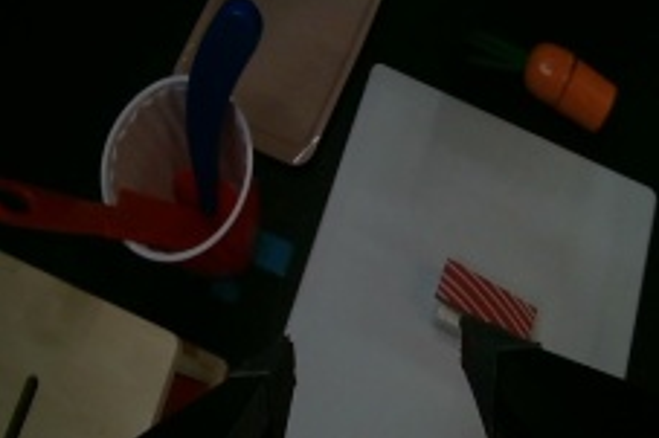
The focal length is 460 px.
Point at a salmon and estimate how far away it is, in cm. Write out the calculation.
Pixel: (486, 300)
Edges: (439, 284), (532, 331)
Span in pixels = sqrt((532 - 439)^2 + (331 - 284)^2) = 104 px
Real span ≈ 7.3 cm
Distance = focal length * real span / span in pixels = 460 * 7.3 / 104 = 32.3 cm
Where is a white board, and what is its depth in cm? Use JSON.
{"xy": [434, 337], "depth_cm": 35.5}
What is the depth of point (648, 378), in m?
0.344
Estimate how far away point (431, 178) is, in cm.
37.3
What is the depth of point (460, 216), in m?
0.368
